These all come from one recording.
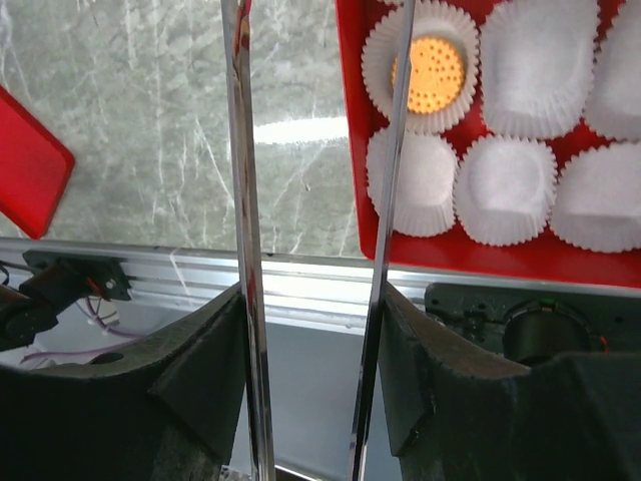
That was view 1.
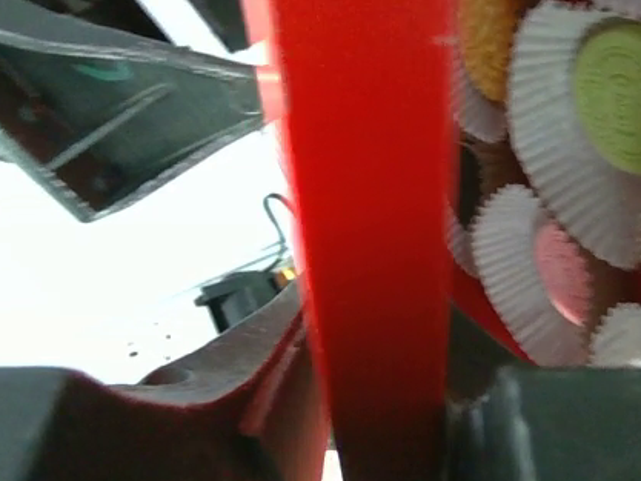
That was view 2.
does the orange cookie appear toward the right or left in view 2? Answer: right
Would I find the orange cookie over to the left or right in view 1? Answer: right
